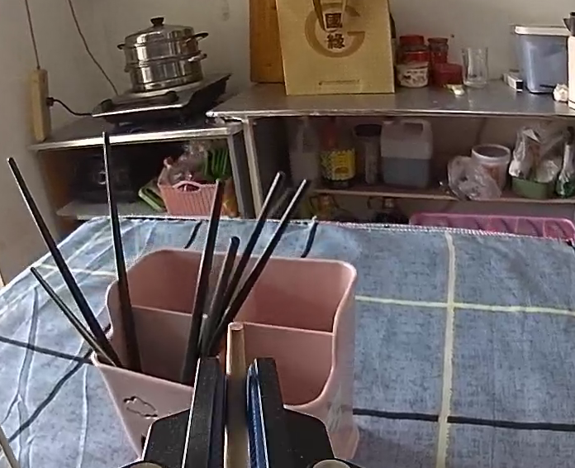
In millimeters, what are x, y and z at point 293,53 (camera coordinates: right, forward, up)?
(25, 1362, 503)

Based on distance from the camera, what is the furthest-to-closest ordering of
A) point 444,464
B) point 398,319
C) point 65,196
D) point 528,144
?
point 65,196 > point 528,144 > point 398,319 > point 444,464

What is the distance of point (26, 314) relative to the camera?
1.730ft

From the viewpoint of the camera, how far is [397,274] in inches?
21.21

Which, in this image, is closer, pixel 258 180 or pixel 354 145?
pixel 258 180

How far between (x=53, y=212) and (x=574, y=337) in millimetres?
1601

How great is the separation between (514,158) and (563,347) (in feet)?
3.910

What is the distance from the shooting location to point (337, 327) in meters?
0.257

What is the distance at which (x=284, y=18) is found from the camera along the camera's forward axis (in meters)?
1.319

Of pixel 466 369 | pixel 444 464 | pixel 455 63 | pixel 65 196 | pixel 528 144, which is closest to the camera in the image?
pixel 444 464

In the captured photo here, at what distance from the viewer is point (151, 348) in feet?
1.055

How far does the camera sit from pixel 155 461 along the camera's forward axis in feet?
0.255

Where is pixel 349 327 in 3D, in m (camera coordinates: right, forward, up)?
(0.036, 0.289, -0.054)

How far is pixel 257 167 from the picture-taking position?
1.384 meters

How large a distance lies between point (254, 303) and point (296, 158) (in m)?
1.321

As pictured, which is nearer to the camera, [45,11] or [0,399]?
[0,399]

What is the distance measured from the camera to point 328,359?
0.276m

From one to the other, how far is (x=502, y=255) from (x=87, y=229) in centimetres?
58.3

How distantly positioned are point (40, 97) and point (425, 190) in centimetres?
125.0

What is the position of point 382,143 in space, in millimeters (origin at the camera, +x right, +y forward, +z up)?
(296, 1549, 280)

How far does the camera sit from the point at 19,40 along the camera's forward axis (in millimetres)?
1370

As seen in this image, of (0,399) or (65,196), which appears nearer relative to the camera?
(0,399)

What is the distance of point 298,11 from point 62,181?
0.968m
